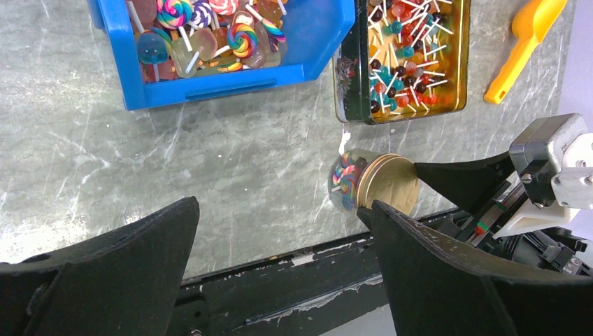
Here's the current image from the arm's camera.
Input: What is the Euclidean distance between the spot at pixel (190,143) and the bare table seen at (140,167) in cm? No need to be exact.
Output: They're about 5 cm apart.
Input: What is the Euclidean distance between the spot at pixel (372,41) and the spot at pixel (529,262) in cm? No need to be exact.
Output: They're about 27 cm apart.
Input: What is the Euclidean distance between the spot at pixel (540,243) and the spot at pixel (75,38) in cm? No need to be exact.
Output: They're about 37 cm apart.
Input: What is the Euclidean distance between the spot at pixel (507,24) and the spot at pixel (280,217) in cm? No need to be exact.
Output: They're about 50 cm apart.
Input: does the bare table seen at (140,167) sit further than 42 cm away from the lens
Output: nope
